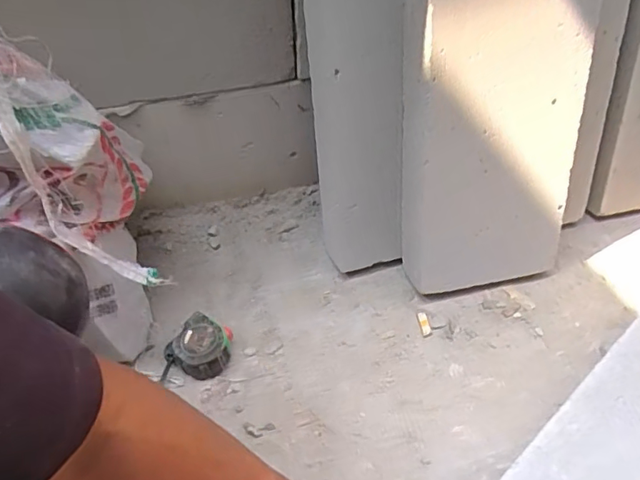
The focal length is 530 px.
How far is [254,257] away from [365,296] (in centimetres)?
19.4

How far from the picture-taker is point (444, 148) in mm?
655

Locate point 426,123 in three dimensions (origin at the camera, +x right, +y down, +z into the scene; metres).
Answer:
(0.127, -0.140, 0.637)

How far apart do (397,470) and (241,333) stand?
0.276 m

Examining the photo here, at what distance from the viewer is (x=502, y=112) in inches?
24.62

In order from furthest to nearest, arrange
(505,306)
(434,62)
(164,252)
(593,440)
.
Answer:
(164,252), (505,306), (434,62), (593,440)

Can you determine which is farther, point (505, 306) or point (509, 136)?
point (505, 306)

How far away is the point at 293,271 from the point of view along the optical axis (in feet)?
2.669

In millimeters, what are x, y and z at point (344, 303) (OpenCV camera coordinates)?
(35, 93, 766)

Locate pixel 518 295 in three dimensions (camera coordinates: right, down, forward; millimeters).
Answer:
(283, 79, 757)

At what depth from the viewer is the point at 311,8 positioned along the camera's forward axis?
71.1 cm

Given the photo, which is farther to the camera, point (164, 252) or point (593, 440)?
point (164, 252)

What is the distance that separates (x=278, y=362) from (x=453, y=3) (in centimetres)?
47.4

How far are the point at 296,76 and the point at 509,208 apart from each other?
1.180 ft

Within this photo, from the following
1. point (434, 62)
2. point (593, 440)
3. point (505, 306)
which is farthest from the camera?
point (505, 306)

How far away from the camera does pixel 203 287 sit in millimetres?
793

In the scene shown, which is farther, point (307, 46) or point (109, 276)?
point (307, 46)

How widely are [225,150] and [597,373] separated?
60.5cm

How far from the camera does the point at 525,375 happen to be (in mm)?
668

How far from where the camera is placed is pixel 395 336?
0.721 m

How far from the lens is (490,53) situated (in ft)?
1.928

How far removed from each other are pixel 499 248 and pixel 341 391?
0.928 ft

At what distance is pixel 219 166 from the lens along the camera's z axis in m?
0.870
